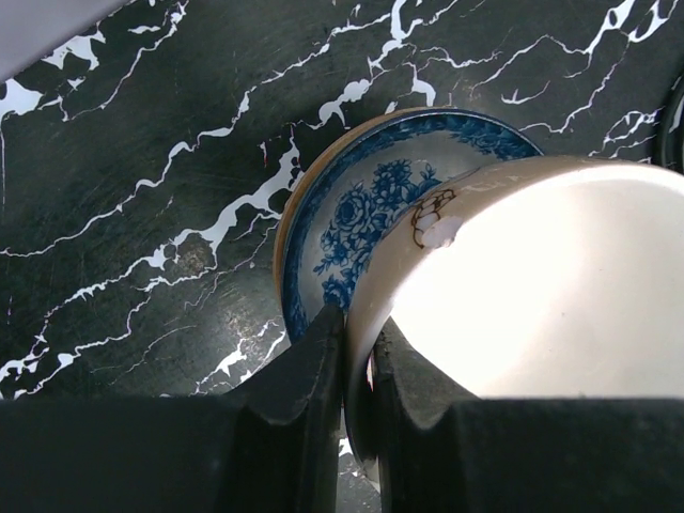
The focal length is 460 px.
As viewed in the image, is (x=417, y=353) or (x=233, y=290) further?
(x=233, y=290)

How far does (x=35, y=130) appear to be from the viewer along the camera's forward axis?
0.666 ft

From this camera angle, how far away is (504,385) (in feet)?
0.54

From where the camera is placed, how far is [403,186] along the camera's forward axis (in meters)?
0.18

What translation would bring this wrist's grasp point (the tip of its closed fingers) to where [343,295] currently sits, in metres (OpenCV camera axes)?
(-0.004, -0.003, 0.042)

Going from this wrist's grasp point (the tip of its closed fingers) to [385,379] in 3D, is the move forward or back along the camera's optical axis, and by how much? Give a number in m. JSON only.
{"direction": "back", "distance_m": 0.061}

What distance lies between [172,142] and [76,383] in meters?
0.13

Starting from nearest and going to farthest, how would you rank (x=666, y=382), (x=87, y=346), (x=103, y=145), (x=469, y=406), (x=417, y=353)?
(x=469, y=406) → (x=417, y=353) → (x=666, y=382) → (x=103, y=145) → (x=87, y=346)

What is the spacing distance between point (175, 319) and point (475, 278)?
153 millimetres

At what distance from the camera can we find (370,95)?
221 millimetres

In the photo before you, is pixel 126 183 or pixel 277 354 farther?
pixel 277 354

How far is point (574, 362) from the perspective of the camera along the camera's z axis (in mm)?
160

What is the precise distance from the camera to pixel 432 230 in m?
0.11

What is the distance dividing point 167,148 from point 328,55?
0.09 m

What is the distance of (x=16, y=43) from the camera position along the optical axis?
0.630 feet

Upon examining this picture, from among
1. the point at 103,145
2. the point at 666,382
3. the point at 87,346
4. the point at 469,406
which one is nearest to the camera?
the point at 469,406

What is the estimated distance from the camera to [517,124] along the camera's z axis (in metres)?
0.24

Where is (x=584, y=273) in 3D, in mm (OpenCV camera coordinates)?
(82, 6, 152)

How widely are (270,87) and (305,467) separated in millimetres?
187

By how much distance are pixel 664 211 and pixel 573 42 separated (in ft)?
0.49

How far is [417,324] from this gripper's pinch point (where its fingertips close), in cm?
2.2

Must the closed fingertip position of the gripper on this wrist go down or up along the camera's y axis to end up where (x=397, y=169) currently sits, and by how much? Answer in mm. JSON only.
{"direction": "up", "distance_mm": 52}

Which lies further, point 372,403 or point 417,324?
point 417,324

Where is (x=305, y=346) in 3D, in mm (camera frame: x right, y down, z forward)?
(-8, 21, 107)

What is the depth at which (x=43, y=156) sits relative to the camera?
20.6cm

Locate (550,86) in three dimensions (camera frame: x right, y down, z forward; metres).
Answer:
(0.108, -0.088, 0.234)

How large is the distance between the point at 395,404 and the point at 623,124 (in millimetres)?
247
